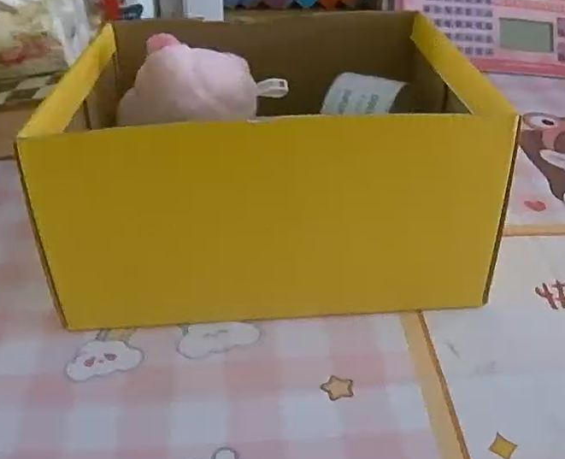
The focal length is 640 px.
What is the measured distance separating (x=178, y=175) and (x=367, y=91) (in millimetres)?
168

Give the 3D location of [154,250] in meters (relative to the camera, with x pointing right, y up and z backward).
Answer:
(-0.064, -0.010, -0.315)

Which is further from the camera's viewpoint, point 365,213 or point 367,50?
point 367,50

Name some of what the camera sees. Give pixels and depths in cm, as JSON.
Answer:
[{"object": "yellow cardboard box", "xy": [261, 220], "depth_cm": 30.8}, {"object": "pink plush toy", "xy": [189, 91], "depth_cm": 39.1}]

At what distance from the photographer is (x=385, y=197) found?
0.304m

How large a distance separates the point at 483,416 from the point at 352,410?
2.46 inches

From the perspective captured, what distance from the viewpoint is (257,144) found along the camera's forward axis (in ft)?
0.939

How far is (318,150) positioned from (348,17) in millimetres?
212

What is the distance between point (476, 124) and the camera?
0.934ft

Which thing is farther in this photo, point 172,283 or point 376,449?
point 172,283

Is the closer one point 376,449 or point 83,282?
point 376,449

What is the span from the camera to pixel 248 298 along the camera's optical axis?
1.094 feet

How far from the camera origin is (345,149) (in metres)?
0.289

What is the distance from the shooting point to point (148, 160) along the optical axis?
0.945ft

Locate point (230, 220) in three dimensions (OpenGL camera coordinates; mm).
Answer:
(-25, 4, -308)

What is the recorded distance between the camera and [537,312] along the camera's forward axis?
0.344 meters

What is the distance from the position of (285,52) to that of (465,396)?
29.2 centimetres

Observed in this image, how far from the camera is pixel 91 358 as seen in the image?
0.323 metres
